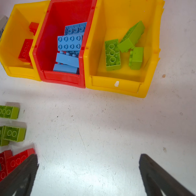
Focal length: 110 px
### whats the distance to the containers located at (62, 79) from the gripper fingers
19.4 cm.

